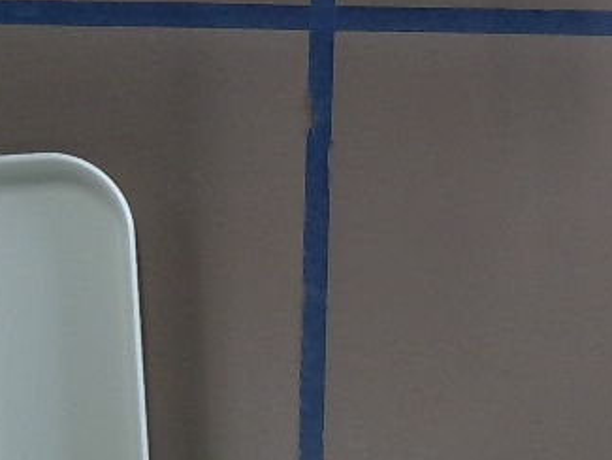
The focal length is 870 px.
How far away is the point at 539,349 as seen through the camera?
1.168 ft

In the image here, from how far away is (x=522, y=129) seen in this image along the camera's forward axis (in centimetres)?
35.3

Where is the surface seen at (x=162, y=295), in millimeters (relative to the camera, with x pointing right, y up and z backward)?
(-59, -27, -358)

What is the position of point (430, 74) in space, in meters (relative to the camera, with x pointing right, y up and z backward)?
(0.051, 0.064, -0.354)

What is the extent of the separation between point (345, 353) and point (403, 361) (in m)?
0.02

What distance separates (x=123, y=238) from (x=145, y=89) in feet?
0.20

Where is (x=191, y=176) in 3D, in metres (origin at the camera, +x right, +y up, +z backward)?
(-0.047, 0.022, -0.357)

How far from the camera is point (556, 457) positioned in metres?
0.36

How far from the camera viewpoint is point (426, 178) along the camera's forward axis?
13.98 inches

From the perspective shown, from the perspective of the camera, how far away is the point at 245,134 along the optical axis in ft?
1.17

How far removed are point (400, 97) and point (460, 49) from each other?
31 millimetres

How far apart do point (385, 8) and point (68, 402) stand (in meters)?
0.21

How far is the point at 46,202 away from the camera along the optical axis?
356mm

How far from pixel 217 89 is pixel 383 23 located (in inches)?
2.87

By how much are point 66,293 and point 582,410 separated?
216mm

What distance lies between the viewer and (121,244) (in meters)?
0.35

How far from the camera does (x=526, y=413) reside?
357 millimetres

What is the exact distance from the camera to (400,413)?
0.36 meters
